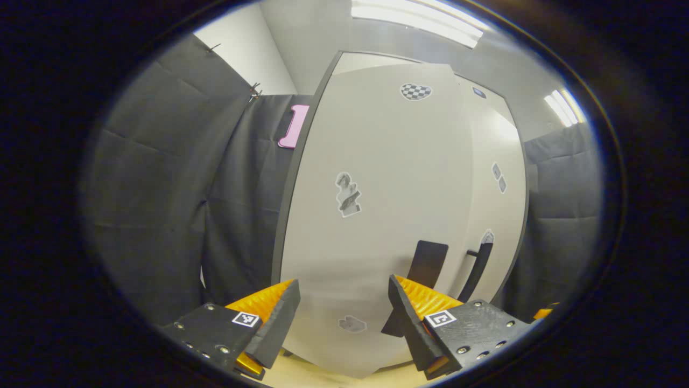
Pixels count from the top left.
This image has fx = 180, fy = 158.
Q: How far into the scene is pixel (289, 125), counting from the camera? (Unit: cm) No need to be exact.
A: I'd say 99 cm.
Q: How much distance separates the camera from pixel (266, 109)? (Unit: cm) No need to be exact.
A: That's 100 cm.
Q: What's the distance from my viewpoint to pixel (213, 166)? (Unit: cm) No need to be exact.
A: Pixel (213, 166) sits about 84 cm away.
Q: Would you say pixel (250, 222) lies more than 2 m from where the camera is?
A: No.
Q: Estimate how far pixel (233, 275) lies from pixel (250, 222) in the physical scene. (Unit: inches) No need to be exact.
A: Best guess: 17 in.
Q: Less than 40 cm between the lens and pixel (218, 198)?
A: No.
